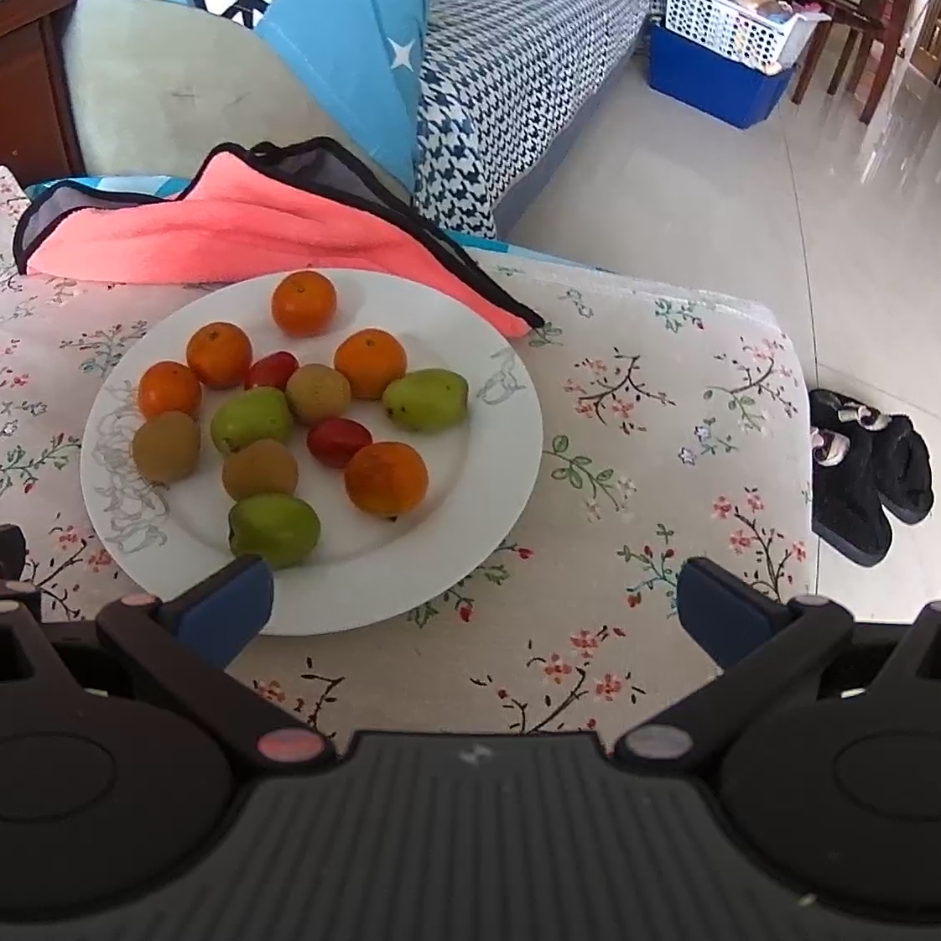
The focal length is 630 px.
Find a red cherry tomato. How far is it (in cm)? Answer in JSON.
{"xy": [335, 439], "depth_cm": 25.4}
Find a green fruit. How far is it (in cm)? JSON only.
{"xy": [274, 526], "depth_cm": 21.2}
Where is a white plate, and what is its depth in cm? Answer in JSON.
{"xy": [367, 571], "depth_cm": 22.4}
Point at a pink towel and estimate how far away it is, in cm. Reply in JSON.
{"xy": [241, 223], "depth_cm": 33.9}
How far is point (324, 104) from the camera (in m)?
0.363
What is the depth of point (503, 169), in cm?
70.2
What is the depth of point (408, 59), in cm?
35.8
